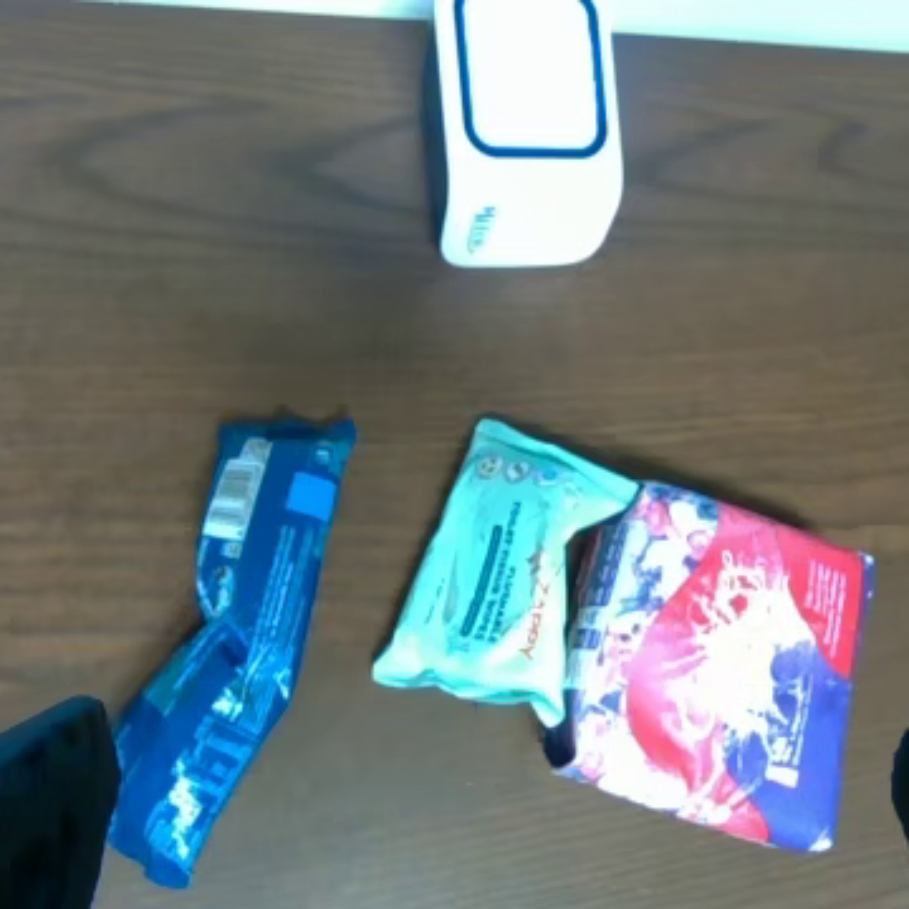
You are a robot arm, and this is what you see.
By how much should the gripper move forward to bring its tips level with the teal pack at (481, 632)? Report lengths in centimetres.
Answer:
About 19.9 cm, forward only.
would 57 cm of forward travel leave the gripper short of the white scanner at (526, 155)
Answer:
no
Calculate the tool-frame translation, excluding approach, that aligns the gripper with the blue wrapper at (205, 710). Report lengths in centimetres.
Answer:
In the gripper's own frame, pointing the fingers straight at the blue wrapper at (205, 710) calls for a shift of 10.9 cm to the left and 14.6 cm down.
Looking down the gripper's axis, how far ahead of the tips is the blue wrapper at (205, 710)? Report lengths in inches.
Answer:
About 6.3 in.
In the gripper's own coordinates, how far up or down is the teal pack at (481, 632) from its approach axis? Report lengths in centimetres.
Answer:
In the gripper's own frame, the vertical correction needed to align with the teal pack at (481, 632) is 14.1 cm down.
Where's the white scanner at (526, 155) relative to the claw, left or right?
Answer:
Right, as far as I can tell.
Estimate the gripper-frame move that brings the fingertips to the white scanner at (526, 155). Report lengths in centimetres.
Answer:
Move the gripper 1.2 cm to the right, 3.0 cm up and 33.3 cm forward.
